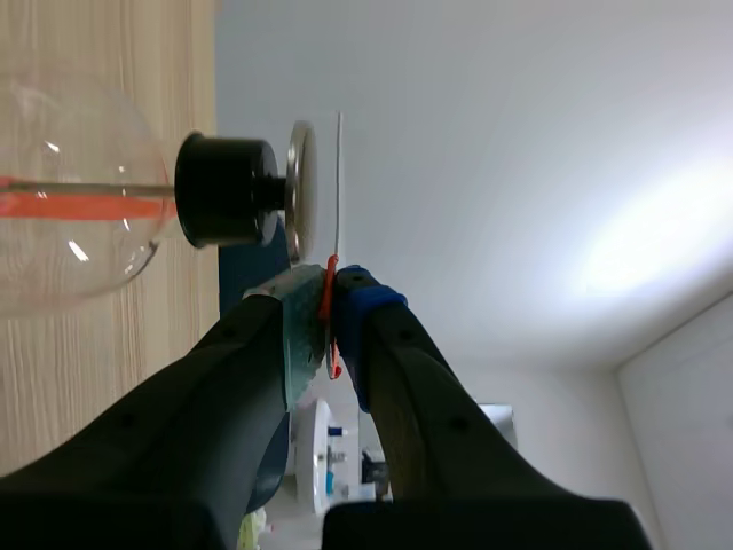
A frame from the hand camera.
**Question:** The spot at pixel (687, 245) is it farther from camera than the black stopper at (223, 189)?
**Answer:** yep

**Question:** how far the spot at pixel (707, 291) from the black stopper at (223, 189)
Report lengths in inches. Roughly is fine.
**Answer:** about 90 inches

**Question:** Tell me the distance from the viewpoint to the spot at pixel (519, 297). Report lengths in inches. Roughly is fine.
**Answer:** about 77 inches

**Question:** What's the straight distance from the spot at pixel (519, 297) over to the spot at pixel (107, 387) in inches? Roughly is fine.
**Answer:** about 73 inches

**Question:** Distance to the spot at pixel (544, 320) exceeds distance to the spot at pixel (121, 89) by how much in inches? Roughly is fine.
**Answer:** about 72 inches

